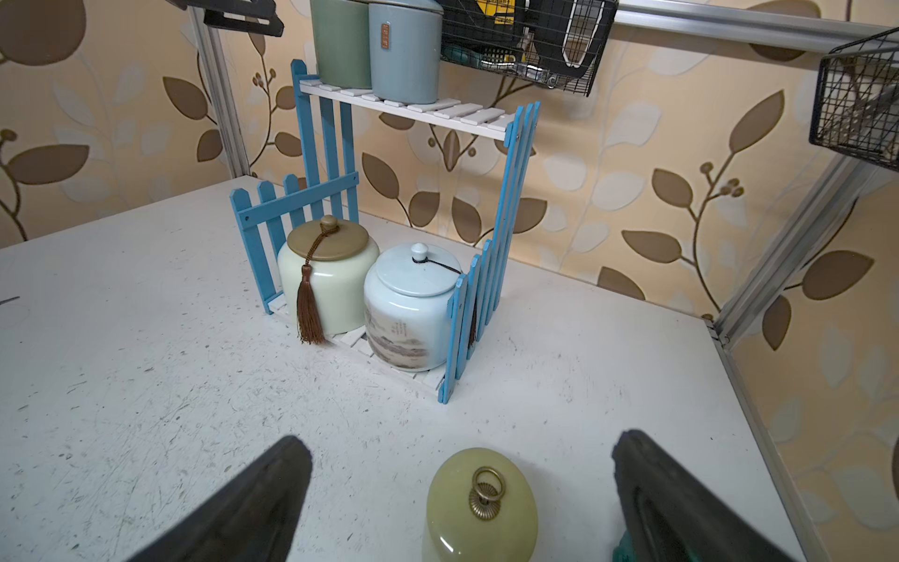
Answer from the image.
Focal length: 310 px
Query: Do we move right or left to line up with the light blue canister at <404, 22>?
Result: Left
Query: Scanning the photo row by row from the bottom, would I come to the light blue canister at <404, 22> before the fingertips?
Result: No
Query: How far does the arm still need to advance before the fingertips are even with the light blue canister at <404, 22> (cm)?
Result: 32.3 centimetres
